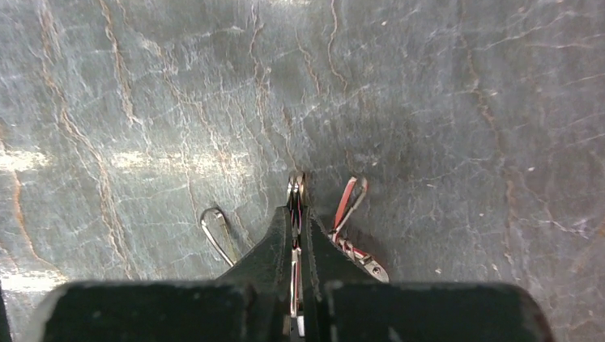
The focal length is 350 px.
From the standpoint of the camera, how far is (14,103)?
150mm

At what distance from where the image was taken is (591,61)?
0.143m

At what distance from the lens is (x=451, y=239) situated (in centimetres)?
16.5

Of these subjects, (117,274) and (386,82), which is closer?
(386,82)

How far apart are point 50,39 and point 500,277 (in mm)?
229

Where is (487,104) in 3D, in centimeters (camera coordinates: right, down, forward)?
(7.9, -2.8, 14.8)

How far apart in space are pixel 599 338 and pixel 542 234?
0.234 feet

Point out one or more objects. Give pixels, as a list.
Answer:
- keyring [297,182]

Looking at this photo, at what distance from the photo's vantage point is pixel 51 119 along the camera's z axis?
0.151 meters

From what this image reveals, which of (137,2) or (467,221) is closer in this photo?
(137,2)

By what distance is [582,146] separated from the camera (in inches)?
6.01

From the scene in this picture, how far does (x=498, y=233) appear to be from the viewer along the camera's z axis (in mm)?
164

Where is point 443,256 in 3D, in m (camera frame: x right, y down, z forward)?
(0.068, 0.041, 0.167)

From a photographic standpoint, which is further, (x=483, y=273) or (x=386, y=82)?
(x=483, y=273)

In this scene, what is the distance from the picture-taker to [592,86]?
0.146m

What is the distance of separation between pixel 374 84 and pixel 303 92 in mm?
30

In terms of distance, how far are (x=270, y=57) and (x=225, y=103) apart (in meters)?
0.027

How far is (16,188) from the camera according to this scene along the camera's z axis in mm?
160
